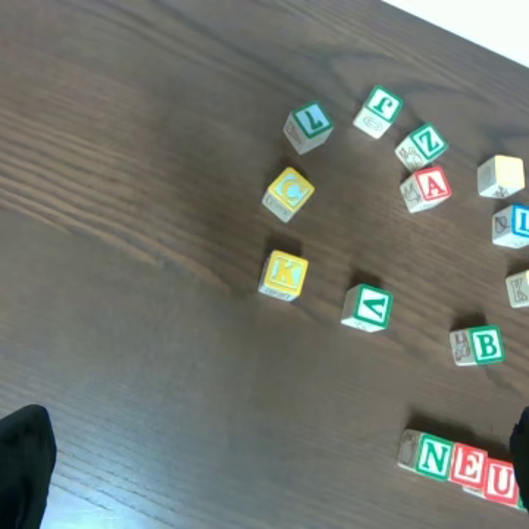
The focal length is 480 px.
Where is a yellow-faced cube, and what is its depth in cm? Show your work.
Location: (284, 266)
Edges: (277, 298), (289, 254)
Size in pixels = √((289 − 277)² + (298 − 254)²) = 46 px
True size ≈ 3.7 cm
Depth = focal length × true size / size in pixels = 480 × 3.7 / 46 = 38.6 cm
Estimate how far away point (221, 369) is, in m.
0.38
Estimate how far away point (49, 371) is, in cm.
35.3
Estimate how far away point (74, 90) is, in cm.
40.8
